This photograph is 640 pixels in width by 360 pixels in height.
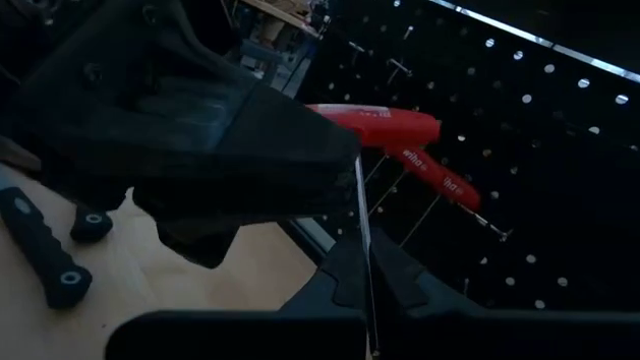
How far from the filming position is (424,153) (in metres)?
0.365

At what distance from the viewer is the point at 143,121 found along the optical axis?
90mm

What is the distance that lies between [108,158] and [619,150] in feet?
1.233

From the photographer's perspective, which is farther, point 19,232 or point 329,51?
point 329,51

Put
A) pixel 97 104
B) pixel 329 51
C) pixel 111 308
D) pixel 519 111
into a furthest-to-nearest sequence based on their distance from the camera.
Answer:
pixel 329 51 > pixel 519 111 > pixel 111 308 > pixel 97 104

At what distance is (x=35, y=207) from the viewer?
320 mm

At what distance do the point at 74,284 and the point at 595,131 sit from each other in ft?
1.546

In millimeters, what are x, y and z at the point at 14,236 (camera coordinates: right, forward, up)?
(-274, 298, -51)

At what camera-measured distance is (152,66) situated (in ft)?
0.329

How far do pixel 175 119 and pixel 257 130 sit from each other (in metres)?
0.022

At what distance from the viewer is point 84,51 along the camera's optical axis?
87mm

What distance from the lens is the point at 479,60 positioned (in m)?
0.353

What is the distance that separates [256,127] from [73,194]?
79 millimetres

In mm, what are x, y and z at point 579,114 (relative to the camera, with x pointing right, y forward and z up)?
(241, 302, 61)

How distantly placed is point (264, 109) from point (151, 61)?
0.125 feet

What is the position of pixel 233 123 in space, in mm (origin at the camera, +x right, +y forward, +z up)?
(-24, 93, 16)

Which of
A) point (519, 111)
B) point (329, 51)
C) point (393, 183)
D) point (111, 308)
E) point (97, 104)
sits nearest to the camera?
point (97, 104)

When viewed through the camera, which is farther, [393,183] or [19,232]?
[393,183]

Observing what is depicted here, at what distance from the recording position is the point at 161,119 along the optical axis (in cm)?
9.2

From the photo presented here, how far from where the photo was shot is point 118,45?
0.092 metres

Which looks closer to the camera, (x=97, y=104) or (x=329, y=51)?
(x=97, y=104)

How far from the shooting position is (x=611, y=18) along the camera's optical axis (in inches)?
11.48

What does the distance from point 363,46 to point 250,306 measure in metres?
0.347
